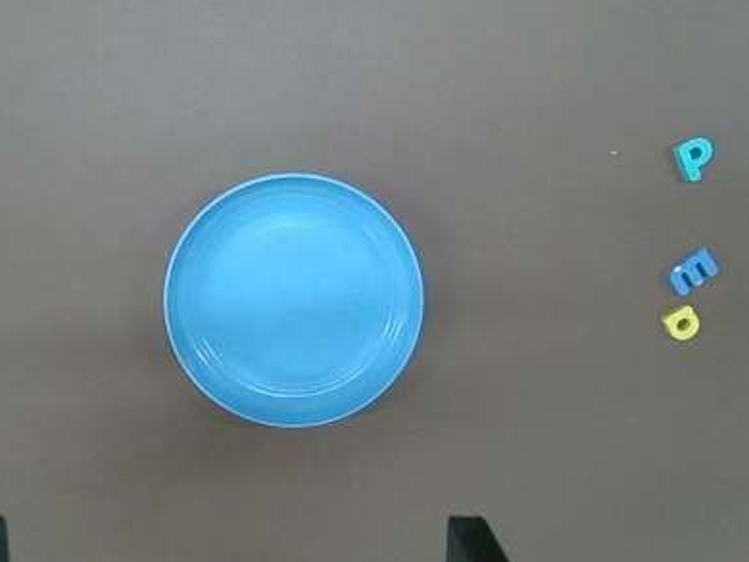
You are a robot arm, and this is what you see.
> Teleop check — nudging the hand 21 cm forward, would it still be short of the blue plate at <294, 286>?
yes
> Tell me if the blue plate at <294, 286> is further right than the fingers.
yes
